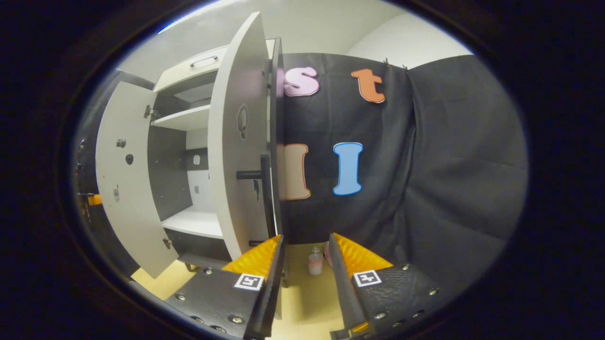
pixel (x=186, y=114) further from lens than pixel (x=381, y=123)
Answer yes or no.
no

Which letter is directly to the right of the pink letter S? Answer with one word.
T

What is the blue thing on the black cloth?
It is a blue cutout shaped like a letter I.

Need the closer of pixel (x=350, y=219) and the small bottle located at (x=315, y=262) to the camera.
the small bottle located at (x=315, y=262)

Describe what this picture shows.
A gripper with orange fingertips is in front of an open white cabinet, beside a dark cloth backdrop with colorful letters on it.

